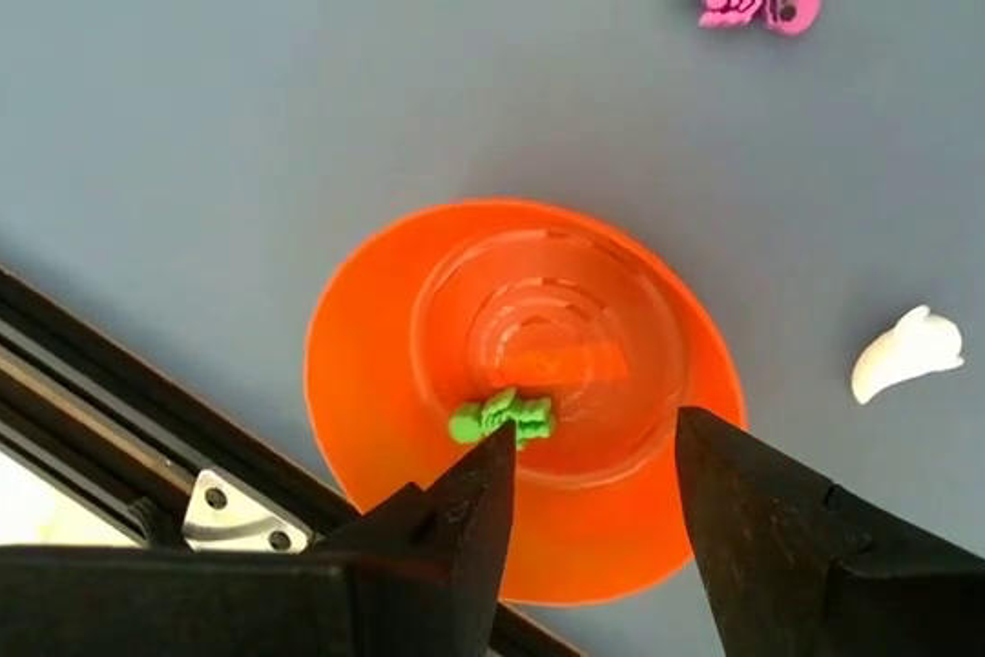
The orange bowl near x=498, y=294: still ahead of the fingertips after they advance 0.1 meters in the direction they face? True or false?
false
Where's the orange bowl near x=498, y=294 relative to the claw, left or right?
The orange bowl near x=498, y=294? left.
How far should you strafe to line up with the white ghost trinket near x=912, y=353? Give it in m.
Something like 0.092 meters to the right.
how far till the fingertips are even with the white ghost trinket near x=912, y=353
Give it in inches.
I'd say 1.9 inches.
